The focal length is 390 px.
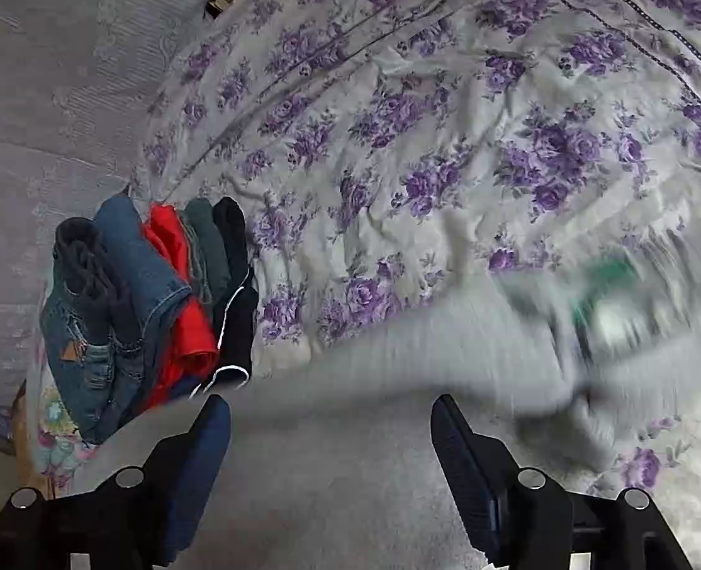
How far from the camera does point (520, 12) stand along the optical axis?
23.4 cm

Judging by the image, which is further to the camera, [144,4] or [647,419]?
[144,4]

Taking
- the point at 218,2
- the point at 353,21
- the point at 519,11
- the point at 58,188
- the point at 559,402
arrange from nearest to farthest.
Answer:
the point at 559,402 → the point at 519,11 → the point at 353,21 → the point at 218,2 → the point at 58,188

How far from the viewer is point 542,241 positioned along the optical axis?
0.628 ft

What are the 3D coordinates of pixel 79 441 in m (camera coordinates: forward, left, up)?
(0.468, 0.429, -0.245)

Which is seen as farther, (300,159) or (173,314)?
(300,159)

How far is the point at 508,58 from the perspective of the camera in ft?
0.774

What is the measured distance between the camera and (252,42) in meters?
0.387

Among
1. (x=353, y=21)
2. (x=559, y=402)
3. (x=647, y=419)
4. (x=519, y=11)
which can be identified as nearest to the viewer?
(x=647, y=419)

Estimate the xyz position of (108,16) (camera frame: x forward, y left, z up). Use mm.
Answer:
(347, 314, 366)

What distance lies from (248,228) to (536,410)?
1.040 ft

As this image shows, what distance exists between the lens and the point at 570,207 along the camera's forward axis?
185 mm

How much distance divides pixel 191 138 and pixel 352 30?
0.820 feet

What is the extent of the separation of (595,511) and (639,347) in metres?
0.115

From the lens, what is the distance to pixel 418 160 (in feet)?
0.872

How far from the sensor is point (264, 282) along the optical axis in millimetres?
339

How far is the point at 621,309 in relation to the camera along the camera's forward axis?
15.4 cm

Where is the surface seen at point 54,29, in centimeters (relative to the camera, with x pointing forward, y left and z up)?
(32.8, 40.2, 36.5)

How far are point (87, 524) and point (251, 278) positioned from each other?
0.979 ft

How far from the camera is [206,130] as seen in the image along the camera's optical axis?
43.8 cm

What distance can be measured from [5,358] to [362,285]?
3.772 feet

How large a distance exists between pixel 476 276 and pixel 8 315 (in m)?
1.072

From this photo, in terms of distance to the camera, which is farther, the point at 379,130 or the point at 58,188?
the point at 58,188
